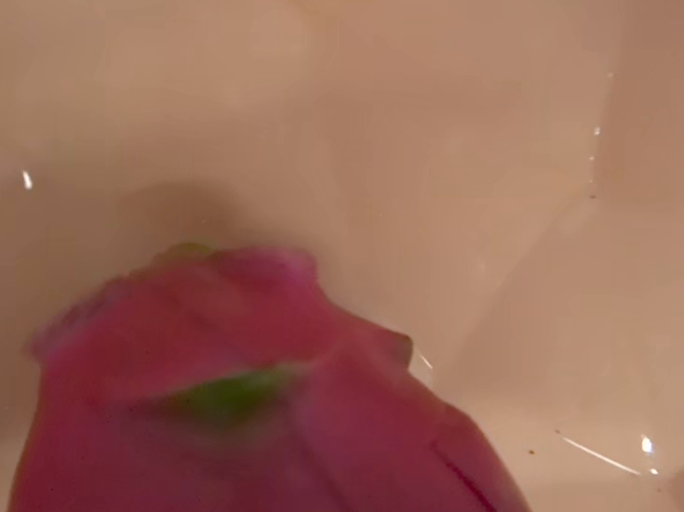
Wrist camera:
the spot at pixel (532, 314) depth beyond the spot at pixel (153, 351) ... 0.063 m
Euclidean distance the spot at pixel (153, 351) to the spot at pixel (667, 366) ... 0.114 m
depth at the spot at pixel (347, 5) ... 0.128 m
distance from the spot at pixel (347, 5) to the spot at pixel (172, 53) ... 0.036 m
